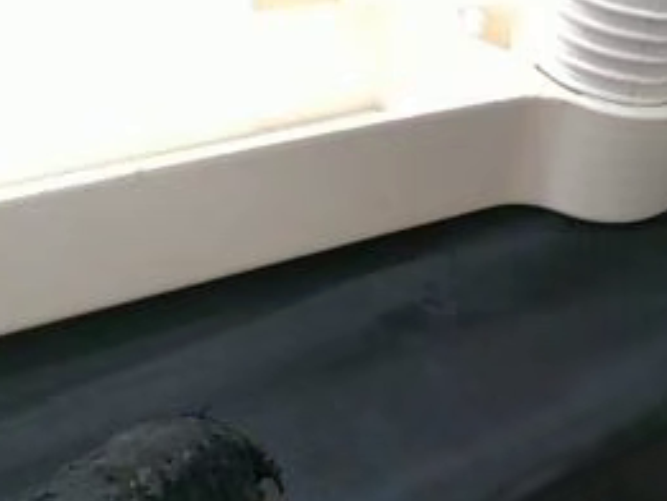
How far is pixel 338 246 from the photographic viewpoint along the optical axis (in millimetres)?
292

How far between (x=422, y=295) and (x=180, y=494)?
200 millimetres

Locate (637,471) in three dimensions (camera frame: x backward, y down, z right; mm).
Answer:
(-255, 56, 78)

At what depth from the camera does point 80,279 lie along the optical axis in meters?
0.254

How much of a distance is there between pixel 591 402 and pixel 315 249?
0.276 ft

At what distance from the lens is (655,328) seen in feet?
0.894

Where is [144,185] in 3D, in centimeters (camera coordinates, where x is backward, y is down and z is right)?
(-24.6, -1.4, -4.1)

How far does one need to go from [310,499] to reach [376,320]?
0.195ft

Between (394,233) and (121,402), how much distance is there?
0.094 meters

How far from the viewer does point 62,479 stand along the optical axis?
0.081 m

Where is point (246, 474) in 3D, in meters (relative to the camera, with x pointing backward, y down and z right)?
(-0.097, 0.021, -0.008)

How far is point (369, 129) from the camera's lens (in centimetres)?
27.0

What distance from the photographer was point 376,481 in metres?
0.232

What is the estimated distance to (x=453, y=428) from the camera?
0.245 m

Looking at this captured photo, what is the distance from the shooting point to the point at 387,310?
0.896 ft

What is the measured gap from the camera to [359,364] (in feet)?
0.846
